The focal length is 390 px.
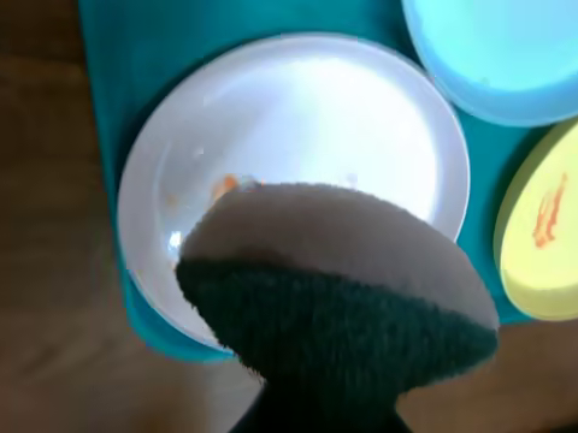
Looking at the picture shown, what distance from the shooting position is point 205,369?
10.61 inches

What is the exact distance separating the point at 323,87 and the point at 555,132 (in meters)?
0.148

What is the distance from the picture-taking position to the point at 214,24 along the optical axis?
17.5 cm

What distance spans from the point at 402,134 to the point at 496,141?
6.6 centimetres

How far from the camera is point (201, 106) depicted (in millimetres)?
185

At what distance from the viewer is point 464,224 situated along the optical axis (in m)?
0.251

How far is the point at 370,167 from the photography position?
21.6cm

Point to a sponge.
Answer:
(337, 289)

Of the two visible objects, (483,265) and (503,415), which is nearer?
(483,265)

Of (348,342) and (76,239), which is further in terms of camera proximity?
(76,239)

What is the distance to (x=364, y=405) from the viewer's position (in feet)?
0.198

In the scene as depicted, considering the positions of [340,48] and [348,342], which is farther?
[340,48]

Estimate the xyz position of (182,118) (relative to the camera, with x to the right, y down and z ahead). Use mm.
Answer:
(-49, -46, 187)

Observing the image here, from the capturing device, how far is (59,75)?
175mm

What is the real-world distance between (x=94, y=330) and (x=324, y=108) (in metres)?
0.184

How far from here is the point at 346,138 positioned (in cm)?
20.6

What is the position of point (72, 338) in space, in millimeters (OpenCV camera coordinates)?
(-126, 72, 238)

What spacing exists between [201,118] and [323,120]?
0.060m
